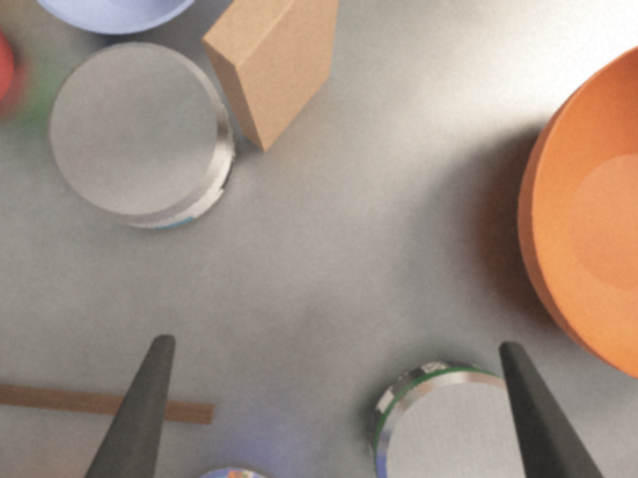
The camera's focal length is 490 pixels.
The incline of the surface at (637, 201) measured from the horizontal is 0 degrees.
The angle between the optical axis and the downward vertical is 4 degrees.
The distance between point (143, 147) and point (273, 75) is 7.7 cm.
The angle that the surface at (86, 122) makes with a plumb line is 90 degrees.
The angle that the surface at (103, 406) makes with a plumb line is 90 degrees.
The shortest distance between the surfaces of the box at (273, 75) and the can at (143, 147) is 0.4 cm.
